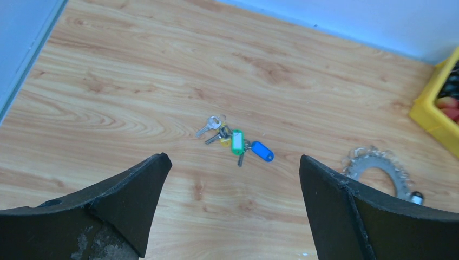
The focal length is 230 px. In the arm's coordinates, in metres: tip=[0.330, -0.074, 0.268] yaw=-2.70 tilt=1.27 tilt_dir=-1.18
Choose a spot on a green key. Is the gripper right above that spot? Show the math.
Green key: at (238, 135)
Where the gripper would land: (201, 198)
Error right in the image ≈ 0.060 m
Error up in the image ≈ 0.114 m
Image right, in the arm's axes = (cos(yaw), sin(yaw)) = (cos(-2.70), sin(-2.70)) = (-0.904, -0.427)
Image up, in the arm's axes = (-sin(yaw), cos(yaw)) = (0.427, -0.904)
Move = error right * image right + error up * image up = 0.060 * (-0.904, -0.427) + 0.114 * (0.427, -0.904) = (-0.006, -0.129) m
New position = tip + move = (0.330, -0.074) + (-0.006, -0.129) = (0.324, -0.203) m
Length of the move = sqrt((-0.006)^2 + (-0.129)^2) = 0.129 m
Lined up (within 0.02 m)? 0.129 >= 0.02, so no
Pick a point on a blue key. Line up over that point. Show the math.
Blue key: at (262, 151)
Where the gripper would land: (201, 198)
Error right in the image ≈ 0.105 m
Error up in the image ≈ 0.086 m
Image right, in the arm's axes = (cos(yaw), sin(yaw)) = (cos(-2.70), sin(-2.70)) = (-0.904, -0.427)
Image up, in the arm's axes = (-sin(yaw), cos(yaw)) = (0.427, -0.904)
Move = error right * image right + error up * image up = 0.105 * (-0.904, -0.427) + 0.086 * (0.427, -0.904) = (-0.058, -0.123) m
New position = tip + move = (0.330, -0.074) + (-0.058, -0.123) = (0.272, -0.197) m
Length of the move = sqrt((-0.058)^2 + (-0.123)^2) = 0.136 m
Lined up before the move (within 0.02 m)? 0.136 >= 0.02, so no
